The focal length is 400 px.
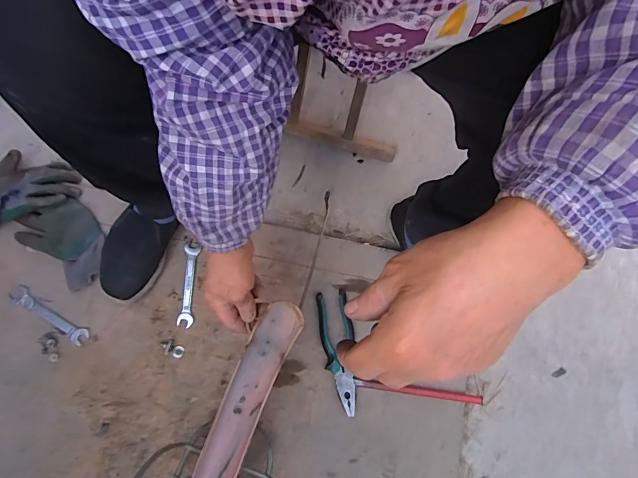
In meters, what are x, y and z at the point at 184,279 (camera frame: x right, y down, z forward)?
(-0.233, 0.071, 0.691)

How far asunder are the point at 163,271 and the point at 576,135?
647mm

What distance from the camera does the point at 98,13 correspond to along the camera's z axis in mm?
247

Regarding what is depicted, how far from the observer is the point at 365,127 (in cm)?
81.4

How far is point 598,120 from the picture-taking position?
184 mm

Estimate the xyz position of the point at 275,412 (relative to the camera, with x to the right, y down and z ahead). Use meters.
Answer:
(-0.070, 0.280, 0.642)

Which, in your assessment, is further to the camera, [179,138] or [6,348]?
[6,348]

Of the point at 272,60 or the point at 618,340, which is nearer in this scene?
the point at 272,60

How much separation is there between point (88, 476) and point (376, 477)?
1.455ft

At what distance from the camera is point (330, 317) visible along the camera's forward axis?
67.7cm

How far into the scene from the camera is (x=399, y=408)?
2.106 feet

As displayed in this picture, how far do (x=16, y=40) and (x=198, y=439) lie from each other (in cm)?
54.0

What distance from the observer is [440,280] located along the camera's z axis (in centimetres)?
21.8

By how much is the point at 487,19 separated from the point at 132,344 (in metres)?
0.67

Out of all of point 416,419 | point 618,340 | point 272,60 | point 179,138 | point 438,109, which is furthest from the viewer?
point 438,109

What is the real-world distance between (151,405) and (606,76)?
70.2 cm

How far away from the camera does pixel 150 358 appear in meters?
0.66

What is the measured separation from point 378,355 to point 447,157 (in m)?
0.63

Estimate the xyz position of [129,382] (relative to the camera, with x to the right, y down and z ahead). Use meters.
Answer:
(-0.310, 0.234, 0.650)

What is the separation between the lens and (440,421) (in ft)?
2.09

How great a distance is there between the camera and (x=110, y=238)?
2.206ft

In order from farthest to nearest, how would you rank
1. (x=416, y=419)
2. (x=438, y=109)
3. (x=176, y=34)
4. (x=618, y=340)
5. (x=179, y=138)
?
(x=438, y=109) → (x=618, y=340) → (x=416, y=419) → (x=179, y=138) → (x=176, y=34)

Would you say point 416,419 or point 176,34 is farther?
point 416,419
